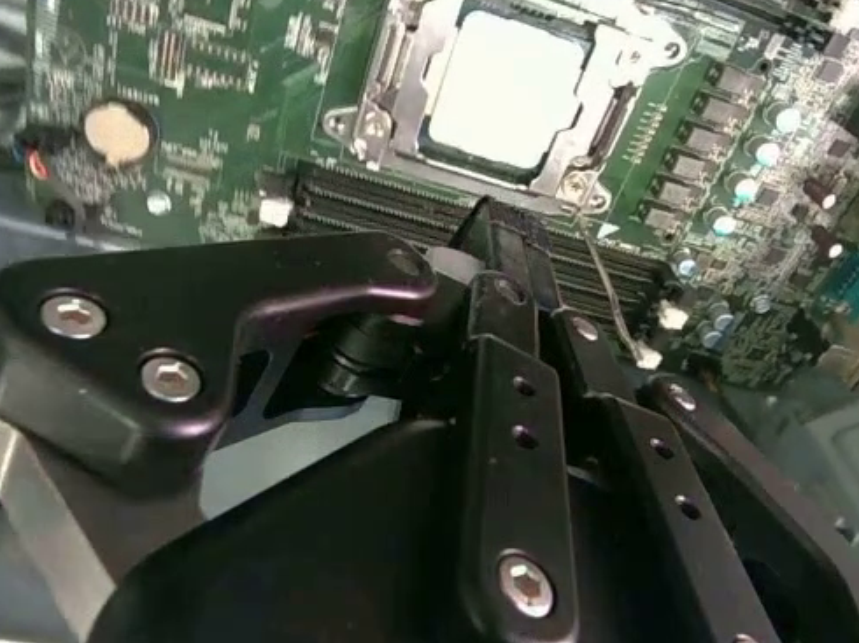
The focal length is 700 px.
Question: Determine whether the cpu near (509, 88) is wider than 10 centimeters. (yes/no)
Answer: no

